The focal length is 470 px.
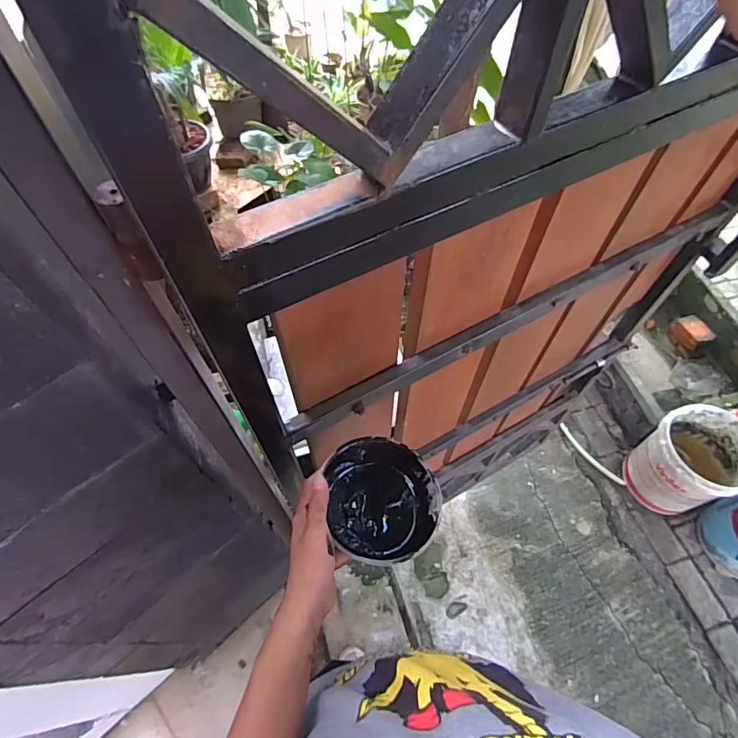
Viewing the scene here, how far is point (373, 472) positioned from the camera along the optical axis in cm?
59.3

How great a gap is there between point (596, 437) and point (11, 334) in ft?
6.894

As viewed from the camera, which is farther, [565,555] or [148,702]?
[565,555]

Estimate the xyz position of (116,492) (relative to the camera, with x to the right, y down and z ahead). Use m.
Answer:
(-0.285, 0.138, 0.531)

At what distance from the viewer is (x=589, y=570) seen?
1.672 meters

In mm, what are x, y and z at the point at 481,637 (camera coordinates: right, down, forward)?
(345, 825, 1480)

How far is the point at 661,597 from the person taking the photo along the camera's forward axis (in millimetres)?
1658

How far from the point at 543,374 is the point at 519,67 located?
75.6cm

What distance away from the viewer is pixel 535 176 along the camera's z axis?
42.8 centimetres

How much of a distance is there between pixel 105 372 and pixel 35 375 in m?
0.064

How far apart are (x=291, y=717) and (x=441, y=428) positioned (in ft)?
2.074

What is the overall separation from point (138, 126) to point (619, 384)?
2064 millimetres

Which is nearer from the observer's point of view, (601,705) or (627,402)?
(601,705)

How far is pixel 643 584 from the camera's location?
1676 millimetres

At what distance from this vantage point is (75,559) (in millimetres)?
574

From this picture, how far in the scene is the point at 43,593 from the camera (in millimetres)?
575

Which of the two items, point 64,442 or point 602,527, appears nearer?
point 64,442

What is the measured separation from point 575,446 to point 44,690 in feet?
6.056

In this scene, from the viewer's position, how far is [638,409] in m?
1.909

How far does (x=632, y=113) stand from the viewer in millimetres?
421

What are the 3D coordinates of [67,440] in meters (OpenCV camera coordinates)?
(-0.275, 0.065, 0.427)

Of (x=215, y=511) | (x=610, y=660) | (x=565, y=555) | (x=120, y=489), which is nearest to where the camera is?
(x=120, y=489)

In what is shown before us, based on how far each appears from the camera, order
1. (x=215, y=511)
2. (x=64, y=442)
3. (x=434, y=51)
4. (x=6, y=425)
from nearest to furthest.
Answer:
(x=434, y=51) < (x=6, y=425) < (x=64, y=442) < (x=215, y=511)
